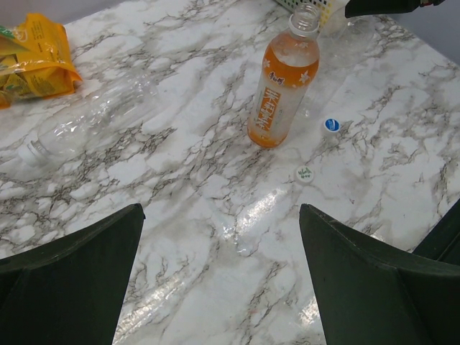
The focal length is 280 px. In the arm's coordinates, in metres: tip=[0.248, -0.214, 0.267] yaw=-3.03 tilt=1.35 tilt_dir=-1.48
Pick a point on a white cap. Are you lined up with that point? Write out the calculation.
White cap: at (304, 174)
Going straight down, the gripper lands at: (212, 276)
Gap right in the picture ≈ 0.138 m
Gap up in the picture ≈ 0.151 m
Picture right, in the arm's axes = (cos(yaw), sin(yaw)) = (cos(-3.03), sin(-3.03)) = (-0.994, -0.111)
Picture up, in the arm's axes = (-sin(yaw), cos(yaw)) = (0.111, -0.994)
Move = gap right × picture right + gap up × picture up = 0.138 × (-0.994, -0.111) + 0.151 × (0.111, -0.994) = (-0.120, -0.165) m
Target = tip + move = (0.248, -0.214) + (-0.120, -0.165) = (0.128, -0.379) m
Length of the move = √((-0.120)² + (-0.165)²) = 0.204 m
Lined up (within 0.02 m)? 0.204 ≥ 0.02, so no
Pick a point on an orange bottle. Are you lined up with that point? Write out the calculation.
Orange bottle: at (291, 57)
Going straight down, the gripper lands at: (212, 276)
Gap right in the picture ≈ 0.074 m
Gap up in the picture ≈ 0.196 m
Picture right, in the arm's axes = (cos(yaw), sin(yaw)) = (cos(-3.03), sin(-3.03)) = (-0.994, -0.111)
Picture up, in the arm's axes = (-sin(yaw), cos(yaw)) = (0.111, -0.994)
Move = gap right × picture right + gap up × picture up = 0.074 × (-0.994, -0.111) + 0.196 × (0.111, -0.994) = (-0.052, -0.203) m
Target = tip + move = (0.248, -0.214) + (-0.052, -0.203) = (0.196, -0.417) m
Length of the move = √((-0.052)² + (-0.203)²) = 0.210 m
Lined up (within 0.02 m)? 0.210 ≥ 0.02, so no
